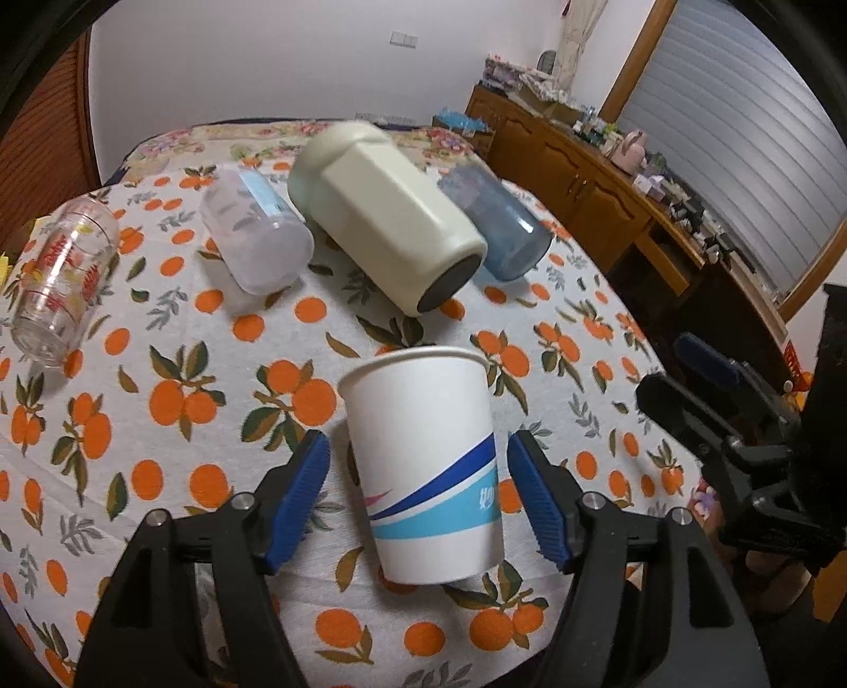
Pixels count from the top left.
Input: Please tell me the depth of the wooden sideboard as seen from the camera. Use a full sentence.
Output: The camera sees the wooden sideboard at a depth of 119.4 cm.
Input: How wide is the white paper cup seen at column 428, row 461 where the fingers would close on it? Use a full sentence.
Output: Width-wise, the white paper cup seen at column 428, row 461 comes in at 5.1 cm.
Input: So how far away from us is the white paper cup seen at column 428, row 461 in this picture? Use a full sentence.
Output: Along the camera's viewing axis, the white paper cup seen at column 428, row 461 is 10.1 cm out.
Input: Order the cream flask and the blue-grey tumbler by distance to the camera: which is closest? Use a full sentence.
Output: The cream flask and the blue-grey tumbler differ in depth, and the closer of them is the cream flask.
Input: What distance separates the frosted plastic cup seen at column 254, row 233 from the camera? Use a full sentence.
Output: The frosted plastic cup seen at column 254, row 233 is at a depth of 15.7 cm.
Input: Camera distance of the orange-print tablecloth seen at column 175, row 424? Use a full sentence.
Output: The orange-print tablecloth appears at a camera distance of 13.1 cm.
